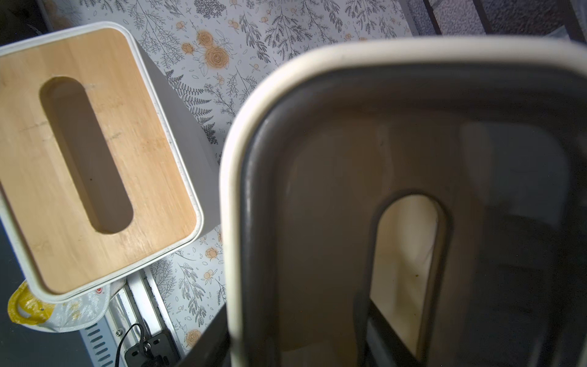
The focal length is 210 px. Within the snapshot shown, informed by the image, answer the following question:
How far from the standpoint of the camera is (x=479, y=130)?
2.42 inches

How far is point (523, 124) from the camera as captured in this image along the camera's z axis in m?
0.06

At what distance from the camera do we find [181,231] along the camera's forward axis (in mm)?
166

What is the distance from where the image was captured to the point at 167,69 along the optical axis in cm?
40.1

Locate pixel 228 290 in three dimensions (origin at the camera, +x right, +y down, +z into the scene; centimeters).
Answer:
(-2.3, 3.3, 7.0)

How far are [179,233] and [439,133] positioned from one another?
0.18 meters

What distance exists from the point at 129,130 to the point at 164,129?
2.8cm

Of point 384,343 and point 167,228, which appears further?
point 167,228

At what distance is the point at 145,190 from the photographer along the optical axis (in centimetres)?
16.5

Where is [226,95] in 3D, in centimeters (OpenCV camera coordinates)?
(-14.2, -16.9, 41.7)

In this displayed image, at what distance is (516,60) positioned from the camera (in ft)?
0.18

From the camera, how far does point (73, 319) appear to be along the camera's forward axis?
262 millimetres

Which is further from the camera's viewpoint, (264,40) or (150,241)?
(264,40)

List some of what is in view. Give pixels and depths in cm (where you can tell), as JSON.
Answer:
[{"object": "dark lid", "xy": [317, 191]}, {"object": "light wood slotted lid", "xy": [79, 152], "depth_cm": 16.7}]

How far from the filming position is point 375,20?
492 millimetres

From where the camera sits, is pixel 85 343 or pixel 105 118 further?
pixel 85 343

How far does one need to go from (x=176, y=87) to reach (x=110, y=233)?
33.4 cm

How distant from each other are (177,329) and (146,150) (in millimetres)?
349
